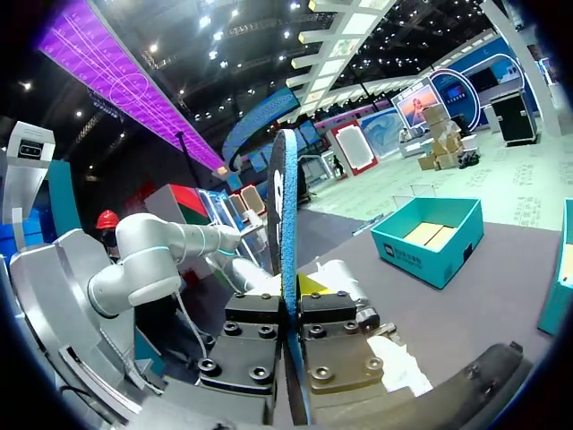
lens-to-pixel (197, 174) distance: 7.31 m
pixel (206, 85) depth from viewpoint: 5.46 m
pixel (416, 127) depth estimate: 5.99 m
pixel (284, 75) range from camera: 6.63 m
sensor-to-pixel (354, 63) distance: 6.30 m
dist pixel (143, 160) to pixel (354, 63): 9.88 m
